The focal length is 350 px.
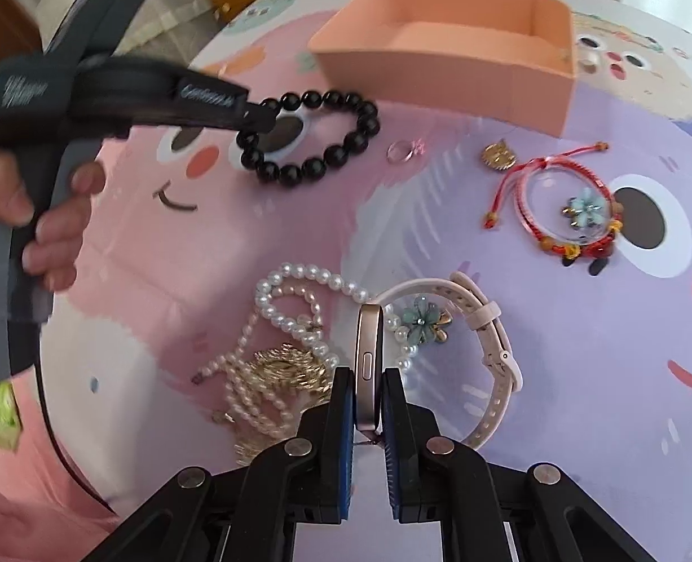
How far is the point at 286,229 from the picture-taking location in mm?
175

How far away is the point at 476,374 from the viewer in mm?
124

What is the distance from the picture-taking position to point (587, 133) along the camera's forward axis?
0.144 m

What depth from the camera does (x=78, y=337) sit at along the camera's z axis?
20.9 cm

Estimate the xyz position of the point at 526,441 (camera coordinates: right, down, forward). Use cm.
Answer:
(6.8, 6.1, 10.8)

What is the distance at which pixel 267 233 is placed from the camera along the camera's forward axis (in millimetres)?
178

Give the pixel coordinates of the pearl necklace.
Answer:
[293, 303]

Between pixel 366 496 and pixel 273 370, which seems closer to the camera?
pixel 366 496

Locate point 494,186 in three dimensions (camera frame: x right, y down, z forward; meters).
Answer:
(0.070, -0.045, 0.149)

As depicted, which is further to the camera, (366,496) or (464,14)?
(464,14)

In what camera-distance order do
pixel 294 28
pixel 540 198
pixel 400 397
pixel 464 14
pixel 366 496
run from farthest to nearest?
pixel 294 28 → pixel 464 14 → pixel 540 198 → pixel 366 496 → pixel 400 397

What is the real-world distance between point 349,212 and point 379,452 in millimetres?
111

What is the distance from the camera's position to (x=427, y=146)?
6.60 inches

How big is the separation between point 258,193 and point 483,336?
0.145m

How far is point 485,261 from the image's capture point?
0.454ft

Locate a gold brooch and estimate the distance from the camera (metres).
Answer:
(287,368), 0.148 metres

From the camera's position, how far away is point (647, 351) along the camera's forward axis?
0.334ft

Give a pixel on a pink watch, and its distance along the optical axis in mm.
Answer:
(370, 354), 111 mm

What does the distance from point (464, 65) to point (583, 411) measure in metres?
0.160

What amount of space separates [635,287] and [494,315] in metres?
0.078
